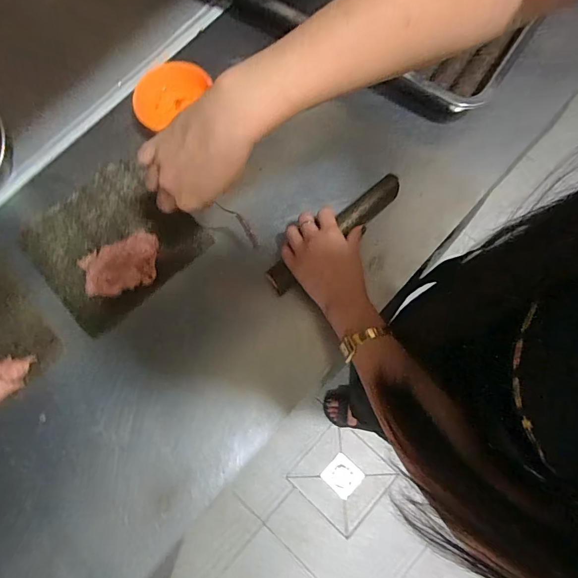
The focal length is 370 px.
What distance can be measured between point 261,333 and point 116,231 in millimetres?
241

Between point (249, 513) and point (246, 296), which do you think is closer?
point (246, 296)

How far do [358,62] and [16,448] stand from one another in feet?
1.691

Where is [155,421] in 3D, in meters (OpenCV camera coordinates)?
(-0.160, 0.158, 0.425)

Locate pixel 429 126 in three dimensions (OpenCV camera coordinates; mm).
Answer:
(191, -222, 549)

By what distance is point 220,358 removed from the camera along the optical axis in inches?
18.31

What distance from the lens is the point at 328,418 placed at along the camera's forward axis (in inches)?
45.45

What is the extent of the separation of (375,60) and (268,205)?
0.842 ft

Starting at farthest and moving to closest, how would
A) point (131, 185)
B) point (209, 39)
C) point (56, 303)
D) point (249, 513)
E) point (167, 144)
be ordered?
1. point (249, 513)
2. point (209, 39)
3. point (131, 185)
4. point (56, 303)
5. point (167, 144)

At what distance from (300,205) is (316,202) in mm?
22

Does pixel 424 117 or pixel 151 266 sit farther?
pixel 424 117

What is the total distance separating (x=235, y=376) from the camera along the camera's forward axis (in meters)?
0.459

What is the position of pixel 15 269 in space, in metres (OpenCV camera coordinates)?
(-0.362, -0.025, 0.469)

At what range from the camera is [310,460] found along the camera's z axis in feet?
3.757

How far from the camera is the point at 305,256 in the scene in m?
0.440

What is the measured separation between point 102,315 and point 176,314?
9.5cm

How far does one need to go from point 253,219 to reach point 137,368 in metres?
0.242

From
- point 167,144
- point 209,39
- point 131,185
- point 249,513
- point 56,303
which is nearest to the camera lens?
point 167,144

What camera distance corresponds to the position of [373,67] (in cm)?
27.0

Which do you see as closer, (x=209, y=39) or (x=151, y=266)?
(x=151, y=266)

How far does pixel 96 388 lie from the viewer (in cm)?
43.0

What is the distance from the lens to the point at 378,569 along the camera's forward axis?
3.544 ft

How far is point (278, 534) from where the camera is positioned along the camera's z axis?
1083 millimetres
